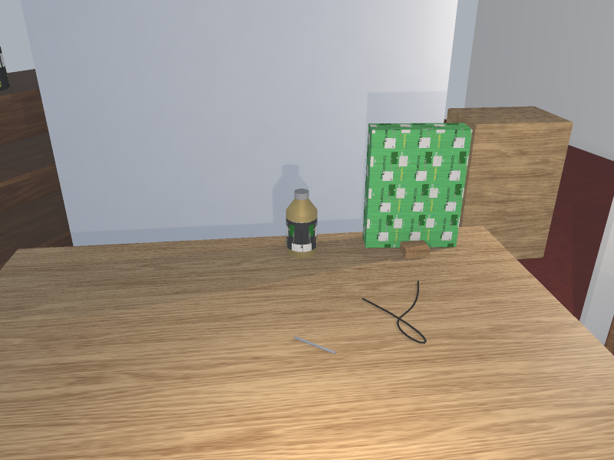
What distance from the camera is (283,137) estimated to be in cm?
142.9

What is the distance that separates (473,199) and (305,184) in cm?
135.3

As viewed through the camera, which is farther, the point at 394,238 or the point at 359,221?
the point at 359,221

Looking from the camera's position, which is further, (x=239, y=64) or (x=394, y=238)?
(x=239, y=64)

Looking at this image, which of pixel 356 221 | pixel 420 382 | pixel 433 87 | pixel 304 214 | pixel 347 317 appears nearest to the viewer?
pixel 420 382

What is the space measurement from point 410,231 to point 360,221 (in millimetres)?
468

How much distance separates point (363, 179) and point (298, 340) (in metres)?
0.776

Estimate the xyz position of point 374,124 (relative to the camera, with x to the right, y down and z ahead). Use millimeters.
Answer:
(137, -213, 1046)

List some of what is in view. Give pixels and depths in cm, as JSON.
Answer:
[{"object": "box", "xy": [414, 183], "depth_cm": 105.7}]

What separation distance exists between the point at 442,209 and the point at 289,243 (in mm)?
328

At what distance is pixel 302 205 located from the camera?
1.040 meters

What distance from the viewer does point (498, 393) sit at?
0.721 meters

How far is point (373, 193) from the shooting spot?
1.064m

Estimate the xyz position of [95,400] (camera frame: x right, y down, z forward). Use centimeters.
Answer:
(-28.9, 23.3, 70.7)

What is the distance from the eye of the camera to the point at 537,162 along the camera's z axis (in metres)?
2.517

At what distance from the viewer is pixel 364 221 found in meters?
1.135

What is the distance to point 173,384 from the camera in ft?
2.415

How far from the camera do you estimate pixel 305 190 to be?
1051 mm
